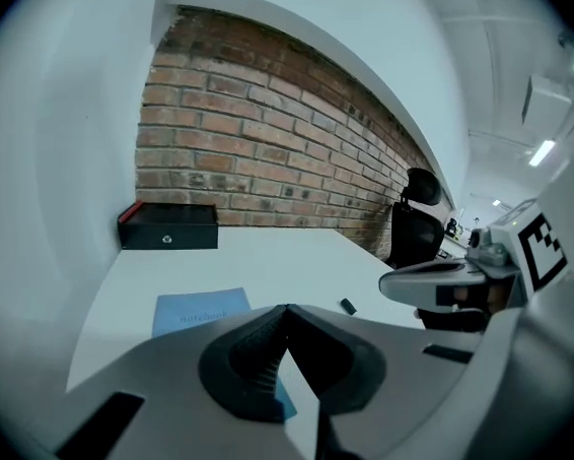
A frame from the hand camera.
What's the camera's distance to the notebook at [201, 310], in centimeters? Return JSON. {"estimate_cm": 20.3}
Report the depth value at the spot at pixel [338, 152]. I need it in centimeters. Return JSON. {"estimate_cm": 60.7}
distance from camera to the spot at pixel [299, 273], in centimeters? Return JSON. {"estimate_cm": 37.2}
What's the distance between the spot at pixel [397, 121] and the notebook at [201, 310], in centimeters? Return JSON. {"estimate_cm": 122.5}
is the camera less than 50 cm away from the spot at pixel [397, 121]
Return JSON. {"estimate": false}
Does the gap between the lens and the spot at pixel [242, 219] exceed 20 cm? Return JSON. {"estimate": true}
